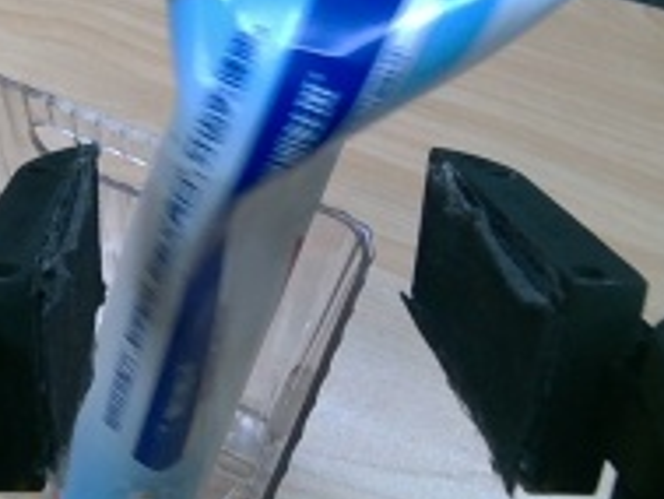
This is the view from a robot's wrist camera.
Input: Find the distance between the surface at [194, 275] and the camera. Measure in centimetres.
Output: 9.0 centimetres
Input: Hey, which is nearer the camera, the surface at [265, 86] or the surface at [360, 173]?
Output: the surface at [265, 86]
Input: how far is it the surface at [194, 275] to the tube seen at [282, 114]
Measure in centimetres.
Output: 2.3 centimetres
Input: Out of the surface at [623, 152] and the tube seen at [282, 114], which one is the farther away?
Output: the surface at [623, 152]
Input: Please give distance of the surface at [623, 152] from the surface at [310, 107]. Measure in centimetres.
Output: 26.8 centimetres
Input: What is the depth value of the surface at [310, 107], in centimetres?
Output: 8.2 centimetres
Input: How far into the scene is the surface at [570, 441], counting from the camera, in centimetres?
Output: 8.3 centimetres
